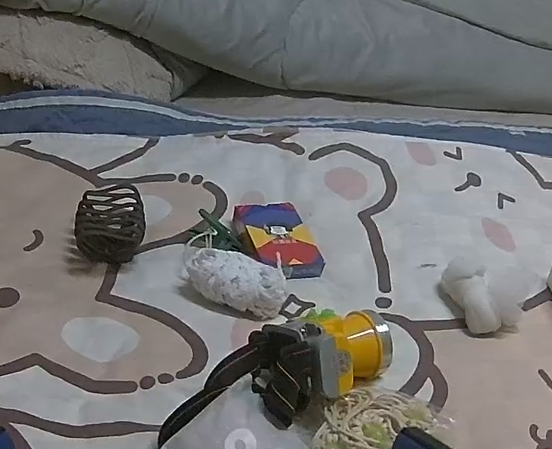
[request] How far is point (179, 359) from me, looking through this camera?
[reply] about 41.6 cm
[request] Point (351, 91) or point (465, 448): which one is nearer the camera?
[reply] point (465, 448)
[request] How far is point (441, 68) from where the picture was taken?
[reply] about 78.2 cm
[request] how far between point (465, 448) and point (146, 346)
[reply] about 25.0 cm
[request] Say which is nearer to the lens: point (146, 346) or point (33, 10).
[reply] point (146, 346)
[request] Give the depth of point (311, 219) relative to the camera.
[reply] about 56.2 cm
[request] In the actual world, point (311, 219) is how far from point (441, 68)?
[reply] about 37.5 cm
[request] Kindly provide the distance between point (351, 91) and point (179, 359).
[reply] about 51.2 cm
